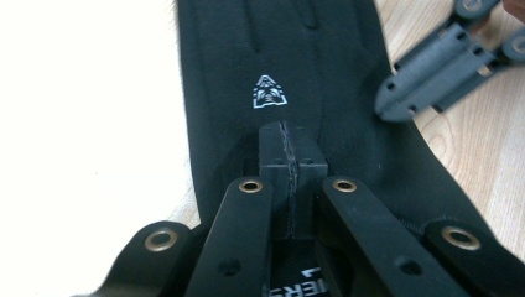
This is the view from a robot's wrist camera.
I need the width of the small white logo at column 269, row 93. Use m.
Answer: I'd say 0.013 m.
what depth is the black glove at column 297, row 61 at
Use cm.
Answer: About 12.9 cm from the camera.
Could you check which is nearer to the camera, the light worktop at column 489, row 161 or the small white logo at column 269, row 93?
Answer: That would be the small white logo.
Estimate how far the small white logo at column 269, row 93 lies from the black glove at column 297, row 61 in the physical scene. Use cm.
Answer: roughly 2.6 cm
